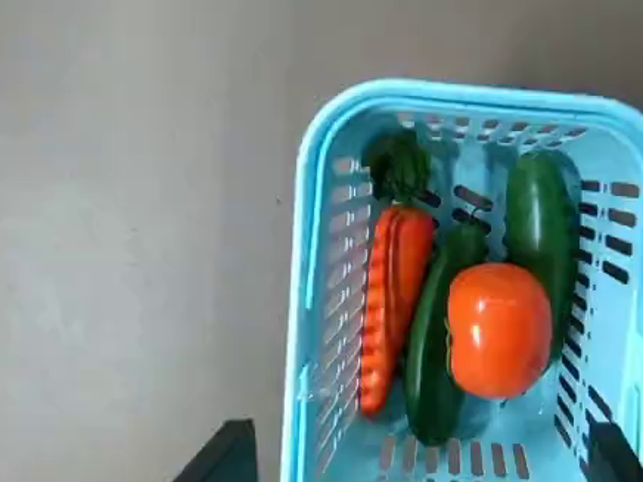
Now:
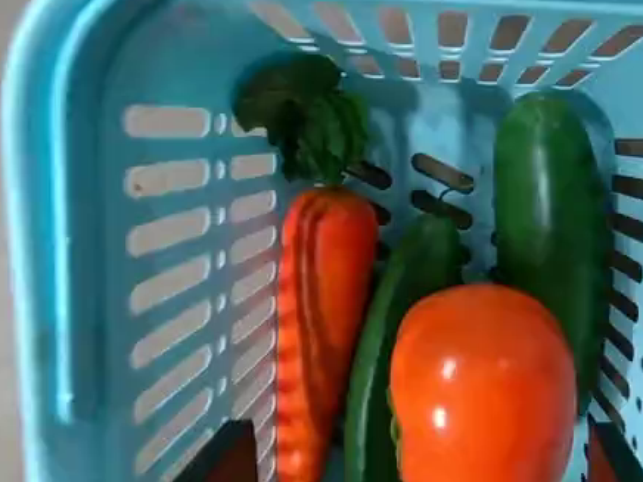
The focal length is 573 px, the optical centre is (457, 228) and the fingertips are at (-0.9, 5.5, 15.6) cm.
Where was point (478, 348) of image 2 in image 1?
[497, 294]
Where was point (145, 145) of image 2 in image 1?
[337, 177]
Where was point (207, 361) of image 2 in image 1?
[342, 300]
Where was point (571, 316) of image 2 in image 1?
[551, 285]
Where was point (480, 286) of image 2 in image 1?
[497, 265]
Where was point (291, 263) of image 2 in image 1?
[381, 249]
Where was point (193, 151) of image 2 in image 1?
[348, 180]
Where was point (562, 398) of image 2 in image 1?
[543, 323]
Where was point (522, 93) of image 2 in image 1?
[525, 151]
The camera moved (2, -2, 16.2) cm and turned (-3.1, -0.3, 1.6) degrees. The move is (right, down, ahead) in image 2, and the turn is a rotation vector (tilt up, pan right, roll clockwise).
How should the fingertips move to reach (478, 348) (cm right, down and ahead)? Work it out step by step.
Same point in image 1: (497, 294)
Lens distortion: small
Without the rotation = (497, 294) rotated by (3.1, 0.3, -1.6) degrees = (501, 262)
Shift in y = 262 − 348 = -86 px
Pixels from centre = 262 − 228 = 34 px
Depth = (focal length × move down − pixels from centre × move ahead) / shift = (573 × (-2) − 34 × 16.2) / (-86) = (-1146 − 550.8) / (-86) = -1696.8 / (-86) = 19.7 cm
Right of the camera = (x − centre x) × depth / focal length = (478 − 457) × 19.7 / 573 = 0.7 cm
Down from the camera = (y − centre y) × depth / focal length = (348 − 228) × 19.7 / 573 = 4.1 cm
From the fingertips = (right, down, depth) − fingertips = (0.7, 4.1, 19.7) − (-0.9, 5.5, 15.6) = (1.6, -1.4, 4.1) cm
Between the fingers? no
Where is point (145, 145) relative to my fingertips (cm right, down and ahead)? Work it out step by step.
Same point in image 1: (337, 177)
Lens distortion: small
Without the rotation = (337, 177) rotated by (3.1, 0.3, -1.6) degrees = (338, 149)
Shift in x = 338 − 145 = 193 px
Pixels from centre = 338 − 457 = -119 px
Depth = (focal length × move right − pixels from centre × move ahead) / shift = (573 × 2 − (-119) × 16.2) / 193 = (1146 − (-1927.8)) / 193 = 3073.8 / 193 = 15.9 cm
Right of the camera = (x − centre x) × depth / focal length = (145 − 457) × 15.9 / 573 = -8.7 cm
Down from the camera = (y − centre y) × depth / focal length = (145 − 228) × 15.9 / 573 = -2.3 cm
From the fingertips = (right, down, depth) − fingertips = (-8.7, -2.3, 15.9) − (-0.9, 5.5, 15.6) = (-7.8, -7.8, 0.3) cm
Between the fingers? no
